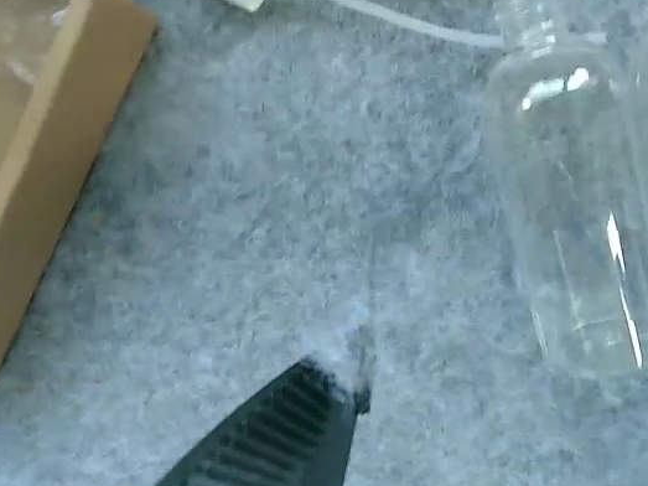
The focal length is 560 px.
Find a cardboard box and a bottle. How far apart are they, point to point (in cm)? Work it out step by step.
Cardboard box: at (52, 112), depth ~ 15.5 cm
Bottle: at (556, 135), depth ~ 18.4 cm
Offset across the image ~ 14.8 cm
Depth offset = 18.4 - 15.5 = 2.9 cm
Distance = sqrt(offset across the image**2 + depth offset**2) = sqrt(14.8**2 + 2.9**2) = 15.1 cm
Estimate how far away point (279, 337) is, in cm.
20.6
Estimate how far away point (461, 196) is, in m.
0.190
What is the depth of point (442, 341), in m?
0.202
